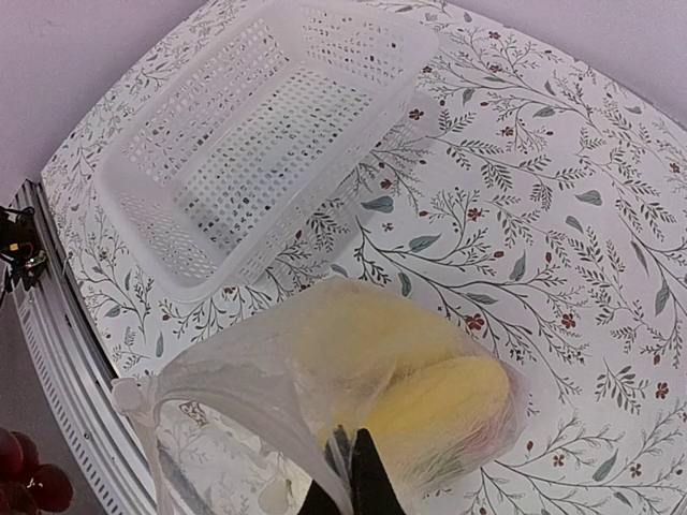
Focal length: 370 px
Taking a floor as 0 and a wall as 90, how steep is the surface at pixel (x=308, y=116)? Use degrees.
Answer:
0
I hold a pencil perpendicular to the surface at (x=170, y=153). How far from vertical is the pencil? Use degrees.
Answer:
89
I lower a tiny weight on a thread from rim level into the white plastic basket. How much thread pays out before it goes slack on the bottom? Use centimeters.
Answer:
10.1
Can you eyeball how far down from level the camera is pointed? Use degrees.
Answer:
66
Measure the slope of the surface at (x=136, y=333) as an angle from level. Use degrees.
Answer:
0
